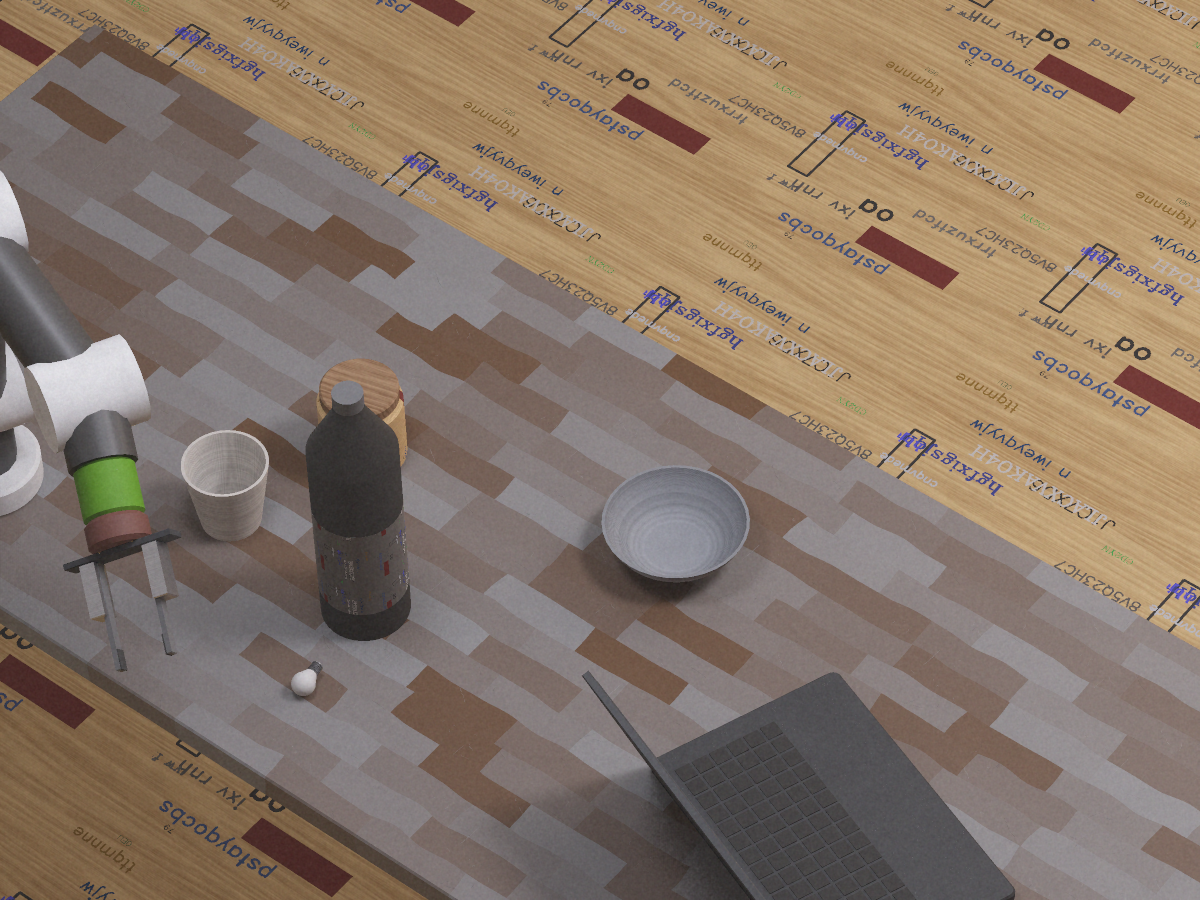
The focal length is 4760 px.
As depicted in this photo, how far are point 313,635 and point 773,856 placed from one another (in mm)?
521

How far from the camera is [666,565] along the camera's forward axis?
4661mm

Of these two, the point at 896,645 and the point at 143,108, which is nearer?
the point at 896,645

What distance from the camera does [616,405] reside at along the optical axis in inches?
189.21

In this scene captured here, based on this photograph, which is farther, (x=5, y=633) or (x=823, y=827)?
(x=5, y=633)

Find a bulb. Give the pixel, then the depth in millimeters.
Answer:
(306,679), 4552 millimeters

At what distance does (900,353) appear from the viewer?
228.92 inches

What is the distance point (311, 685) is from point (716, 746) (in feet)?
1.290

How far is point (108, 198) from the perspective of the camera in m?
5.012

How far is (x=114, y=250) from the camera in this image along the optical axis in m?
4.962

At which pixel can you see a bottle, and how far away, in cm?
(358, 519), 447.4 cm

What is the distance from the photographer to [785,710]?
14.860 ft

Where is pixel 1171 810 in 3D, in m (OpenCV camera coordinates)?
(0.535, 0.337, 4.458)

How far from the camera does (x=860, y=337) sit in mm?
5833

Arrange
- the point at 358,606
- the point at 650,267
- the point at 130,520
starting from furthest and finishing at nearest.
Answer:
the point at 650,267 → the point at 358,606 → the point at 130,520

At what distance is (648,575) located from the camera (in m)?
4.610

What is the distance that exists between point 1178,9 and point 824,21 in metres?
0.462

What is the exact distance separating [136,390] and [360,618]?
39.4cm

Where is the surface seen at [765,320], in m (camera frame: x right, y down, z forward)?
(0.203, -0.159, 5.855)
